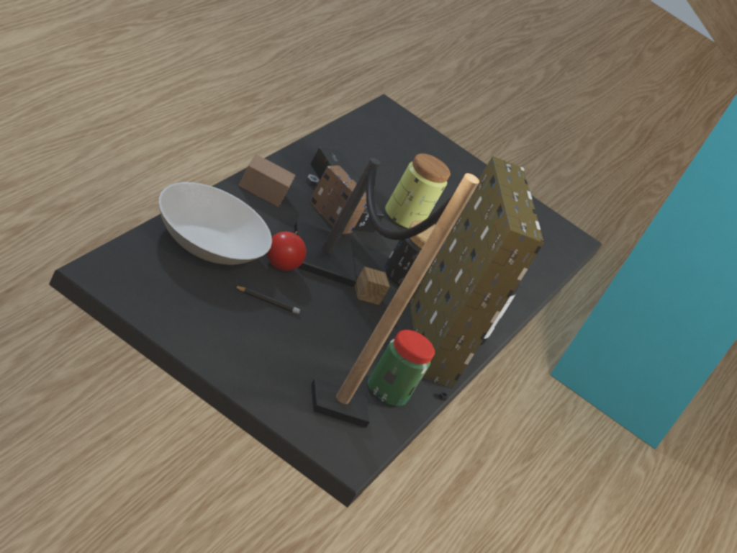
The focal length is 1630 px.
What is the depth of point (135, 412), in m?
3.216
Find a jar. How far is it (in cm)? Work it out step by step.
Location: (401, 368)
Opposite edges: (380, 401), (421, 335)
Apparent span = √((421 − 380)² + (401 − 335)²) = 78 px
Real span ≈ 11.2 cm
Distance from the camera = focal length × real span ÷ apparent span = 1630 × 11.2 ÷ 78 = 234.1 cm
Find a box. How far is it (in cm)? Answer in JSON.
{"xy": [336, 196], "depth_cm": 270.2}
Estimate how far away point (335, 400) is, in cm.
229.6
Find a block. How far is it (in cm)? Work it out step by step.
Location: (371, 286)
Opposite edges: (368, 301), (376, 270)
Apparent span = √((376 − 368)² + (301 − 270)²) = 32 px
Real span ≈ 5.0 cm
Distance from the camera = focal length × real span ÷ apparent span = 1630 × 5.0 ÷ 32 = 254.7 cm
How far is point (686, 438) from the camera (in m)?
4.113
